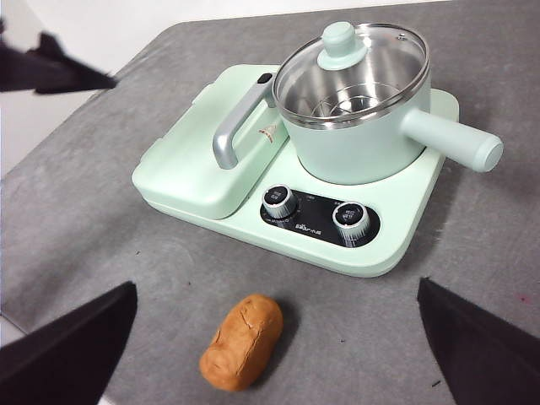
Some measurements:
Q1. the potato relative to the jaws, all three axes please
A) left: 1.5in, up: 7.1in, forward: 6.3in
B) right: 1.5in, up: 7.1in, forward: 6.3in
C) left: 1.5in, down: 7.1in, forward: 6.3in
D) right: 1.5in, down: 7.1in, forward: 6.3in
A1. C)

